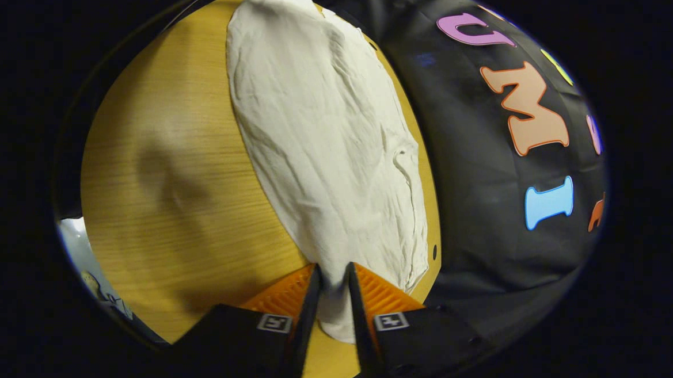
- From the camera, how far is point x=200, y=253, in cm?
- 8 cm.
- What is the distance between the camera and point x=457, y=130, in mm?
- 534 mm.
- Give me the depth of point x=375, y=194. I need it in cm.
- 21 cm.
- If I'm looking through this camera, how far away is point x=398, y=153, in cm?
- 32 cm.
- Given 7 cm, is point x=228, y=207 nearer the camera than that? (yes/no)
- No.
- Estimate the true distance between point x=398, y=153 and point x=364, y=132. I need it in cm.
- 13 cm.
